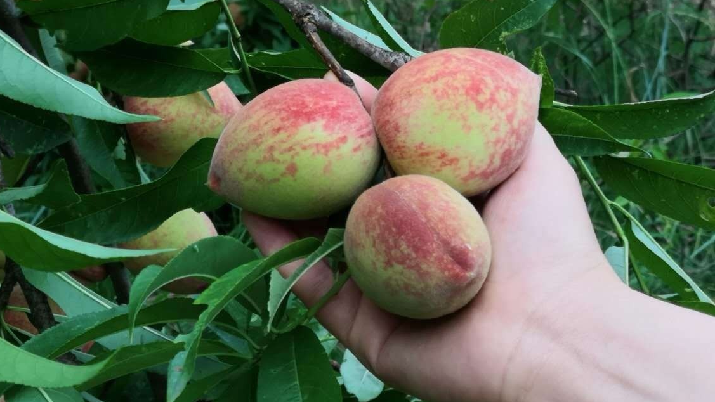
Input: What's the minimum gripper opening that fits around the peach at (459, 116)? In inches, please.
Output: 2.2in
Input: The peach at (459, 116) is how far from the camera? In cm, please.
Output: 49.0cm
